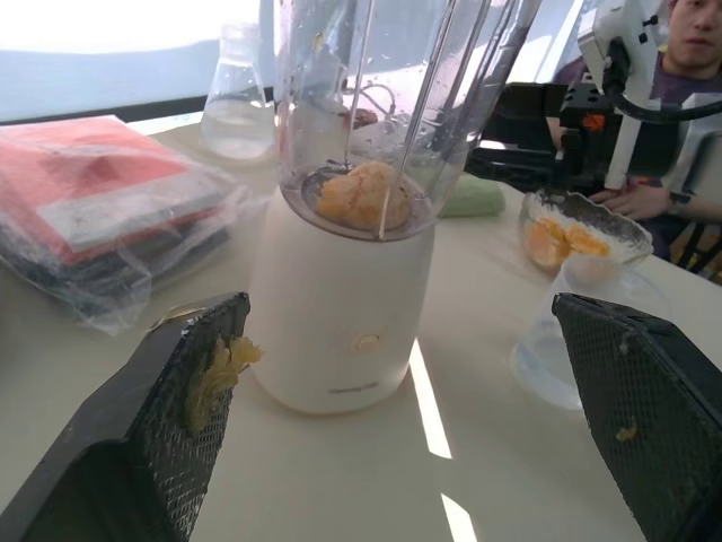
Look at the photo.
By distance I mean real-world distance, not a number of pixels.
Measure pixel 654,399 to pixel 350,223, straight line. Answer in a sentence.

Measured in 3D, the distance from pixel 654,399 to pixel 350,223 is 20.3 centimetres.

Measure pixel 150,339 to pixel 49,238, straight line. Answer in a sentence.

Measured in 3D, the distance from pixel 150,339 to pixel 49,238 is 34.4 centimetres.

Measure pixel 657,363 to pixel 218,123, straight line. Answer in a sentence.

Measured in 3D, the distance from pixel 657,363 to pixel 218,123 is 61.0 centimetres.

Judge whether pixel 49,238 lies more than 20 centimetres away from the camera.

Yes.

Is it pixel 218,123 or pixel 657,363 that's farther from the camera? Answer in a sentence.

Depth comparison of pixel 218,123 and pixel 657,363: the farther is pixel 218,123.

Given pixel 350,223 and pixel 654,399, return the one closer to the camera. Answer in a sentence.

In the comparison between pixel 350,223 and pixel 654,399, the closer to the camera is pixel 654,399.

